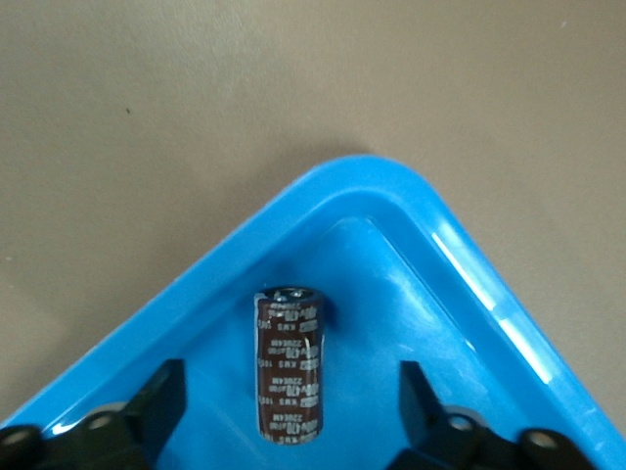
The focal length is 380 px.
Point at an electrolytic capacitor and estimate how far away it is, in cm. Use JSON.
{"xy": [290, 367], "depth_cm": 15.3}
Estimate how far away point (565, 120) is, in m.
0.167
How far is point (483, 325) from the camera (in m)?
0.154
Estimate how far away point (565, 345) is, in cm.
18.1
